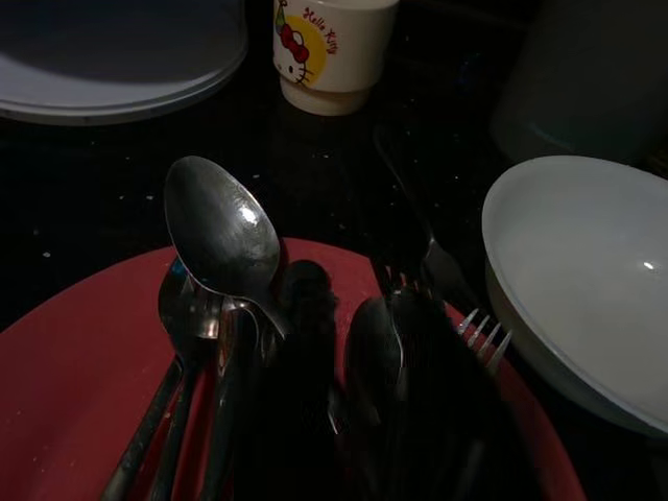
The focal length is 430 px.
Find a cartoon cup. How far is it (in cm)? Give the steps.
Location: (329, 47)
Opposite edges: (273, 58), (383, 58)
Apparent size = 383 - 273 = 110 px
Real size ≈ 7.7 cm
Distance = focal length * real size / apparent size = 430 * 7.7 / 110 = 30.1 cm
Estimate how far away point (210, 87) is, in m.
0.31
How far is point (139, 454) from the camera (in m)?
0.13
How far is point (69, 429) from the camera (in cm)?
14.2
